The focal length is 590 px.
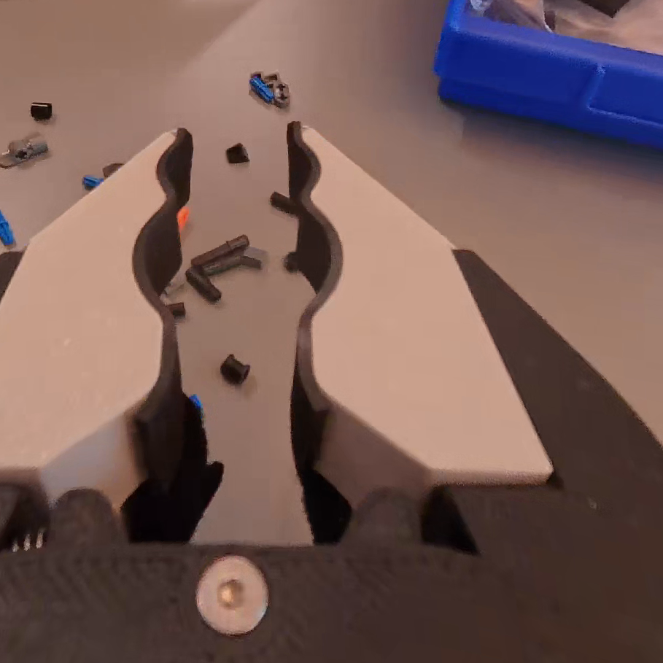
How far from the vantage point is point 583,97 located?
0.818 feet

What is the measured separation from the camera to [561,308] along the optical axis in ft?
0.787

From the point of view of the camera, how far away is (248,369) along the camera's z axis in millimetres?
201

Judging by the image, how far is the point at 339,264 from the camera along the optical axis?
92 mm

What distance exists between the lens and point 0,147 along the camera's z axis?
233 millimetres

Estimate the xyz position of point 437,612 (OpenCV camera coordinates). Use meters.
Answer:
(0.008, 0.022, 0.057)

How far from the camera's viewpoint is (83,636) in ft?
0.169

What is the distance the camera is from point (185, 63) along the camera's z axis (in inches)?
10.92

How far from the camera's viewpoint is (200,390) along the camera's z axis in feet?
0.660

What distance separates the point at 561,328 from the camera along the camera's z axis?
236 mm
